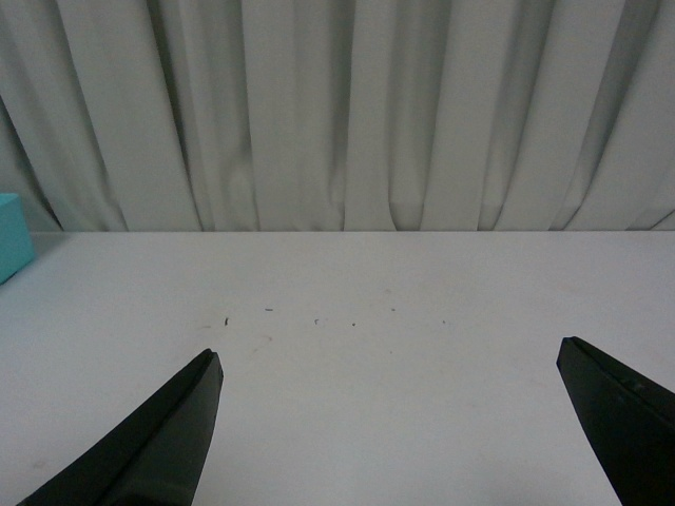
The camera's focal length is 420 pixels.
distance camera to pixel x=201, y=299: 55.2 cm
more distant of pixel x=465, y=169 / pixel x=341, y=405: pixel x=465, y=169
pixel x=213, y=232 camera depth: 69.6 cm
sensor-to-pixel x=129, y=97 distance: 55.1 cm
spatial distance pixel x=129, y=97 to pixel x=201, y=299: 28.5 cm
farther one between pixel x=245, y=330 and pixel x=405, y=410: pixel x=245, y=330
